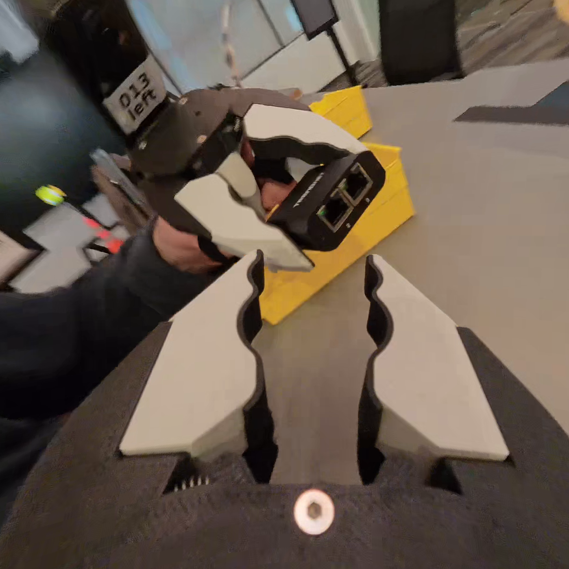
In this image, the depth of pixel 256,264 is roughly 12.3 cm.
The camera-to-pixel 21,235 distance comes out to 69.4 cm.
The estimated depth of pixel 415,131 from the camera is 66.0 cm.
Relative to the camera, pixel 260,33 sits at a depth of 444.0 cm.
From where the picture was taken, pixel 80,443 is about 6.6 cm away.
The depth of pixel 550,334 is 24.8 cm.
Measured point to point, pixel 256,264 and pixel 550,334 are 26.7 cm apart.
